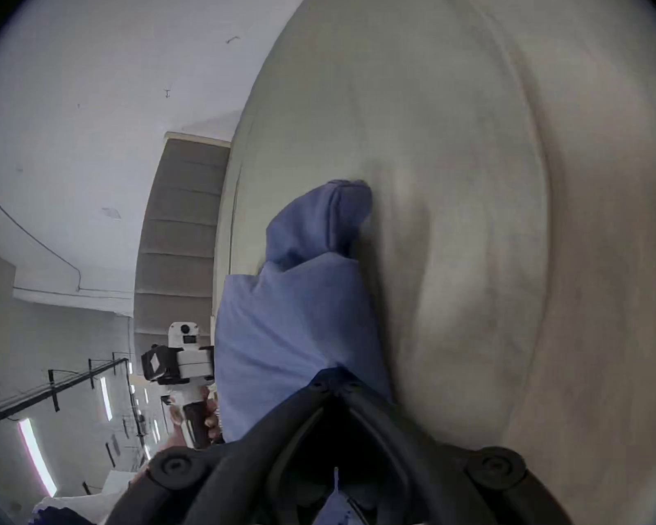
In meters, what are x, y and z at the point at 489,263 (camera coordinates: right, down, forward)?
(0.048, 0.000, 0.059)

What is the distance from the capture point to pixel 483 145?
6.0cm

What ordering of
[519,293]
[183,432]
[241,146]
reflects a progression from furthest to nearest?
[241,146]
[183,432]
[519,293]

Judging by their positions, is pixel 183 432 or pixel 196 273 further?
pixel 196 273

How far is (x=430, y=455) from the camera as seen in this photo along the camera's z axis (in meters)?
0.04

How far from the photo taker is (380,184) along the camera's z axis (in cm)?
10.2

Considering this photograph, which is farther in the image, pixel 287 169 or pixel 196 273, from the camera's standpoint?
pixel 196 273

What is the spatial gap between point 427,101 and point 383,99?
3.2 centimetres

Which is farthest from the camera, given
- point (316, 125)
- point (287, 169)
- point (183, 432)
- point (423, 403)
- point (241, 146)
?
point (241, 146)

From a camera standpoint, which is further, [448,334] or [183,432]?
[183,432]

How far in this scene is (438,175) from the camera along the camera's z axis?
76 millimetres

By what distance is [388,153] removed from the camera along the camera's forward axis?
3.92 inches

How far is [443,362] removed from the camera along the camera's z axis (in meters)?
0.07

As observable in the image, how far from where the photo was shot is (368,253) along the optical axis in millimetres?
108

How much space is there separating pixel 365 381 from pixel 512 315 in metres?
0.06

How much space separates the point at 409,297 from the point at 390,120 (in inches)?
3.36

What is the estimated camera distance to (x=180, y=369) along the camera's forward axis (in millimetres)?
251

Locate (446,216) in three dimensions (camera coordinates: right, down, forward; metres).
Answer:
(0.041, -0.016, 0.073)

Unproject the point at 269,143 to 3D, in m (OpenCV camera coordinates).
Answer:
(-0.080, -0.162, 0.286)

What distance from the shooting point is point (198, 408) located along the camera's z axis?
0.27 meters

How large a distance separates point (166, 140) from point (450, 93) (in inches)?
54.10

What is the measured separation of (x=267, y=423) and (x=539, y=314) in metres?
0.09
